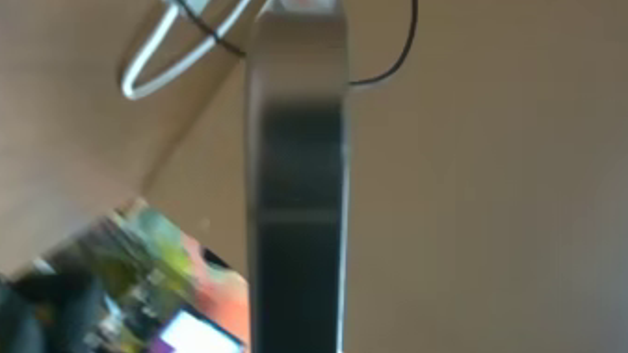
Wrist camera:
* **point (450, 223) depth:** 85 centimetres.
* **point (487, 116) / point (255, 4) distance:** 34 centimetres.
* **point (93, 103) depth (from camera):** 48 centimetres.
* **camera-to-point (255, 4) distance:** 71 centimetres.
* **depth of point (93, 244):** 254 centimetres.
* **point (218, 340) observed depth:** 263 centimetres.
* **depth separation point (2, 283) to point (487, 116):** 22 centimetres.
